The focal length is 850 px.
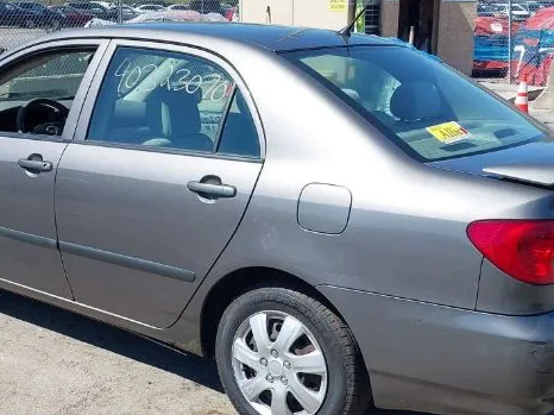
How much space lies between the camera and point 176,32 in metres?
3.93

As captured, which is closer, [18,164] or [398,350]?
[398,350]

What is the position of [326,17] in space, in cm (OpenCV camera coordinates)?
(103, -398, 1816)

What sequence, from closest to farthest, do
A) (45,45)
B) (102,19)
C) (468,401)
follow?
(468,401)
(45,45)
(102,19)

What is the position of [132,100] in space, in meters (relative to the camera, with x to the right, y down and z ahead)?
(-0.67, -0.50, 3.97)

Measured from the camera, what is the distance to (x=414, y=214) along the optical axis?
3.02 m

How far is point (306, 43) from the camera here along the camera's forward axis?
3873 millimetres

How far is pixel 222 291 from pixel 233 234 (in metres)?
0.32

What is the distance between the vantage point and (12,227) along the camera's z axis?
4278 millimetres

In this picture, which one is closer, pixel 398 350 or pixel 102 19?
pixel 398 350

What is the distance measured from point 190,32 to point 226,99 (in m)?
0.46

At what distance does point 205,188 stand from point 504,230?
125 cm

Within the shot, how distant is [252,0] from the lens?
1918cm

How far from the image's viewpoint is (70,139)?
4.07 meters

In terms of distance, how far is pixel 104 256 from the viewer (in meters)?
3.90

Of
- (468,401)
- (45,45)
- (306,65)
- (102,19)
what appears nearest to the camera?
(468,401)

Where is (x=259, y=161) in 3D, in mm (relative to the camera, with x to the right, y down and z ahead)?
(-70, -185, 3425)

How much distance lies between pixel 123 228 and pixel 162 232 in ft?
0.76

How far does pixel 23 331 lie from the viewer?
476cm

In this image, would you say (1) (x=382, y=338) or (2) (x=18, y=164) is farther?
(2) (x=18, y=164)

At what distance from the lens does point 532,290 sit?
289cm

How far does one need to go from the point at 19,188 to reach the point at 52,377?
96cm

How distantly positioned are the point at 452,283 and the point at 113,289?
1.70 m
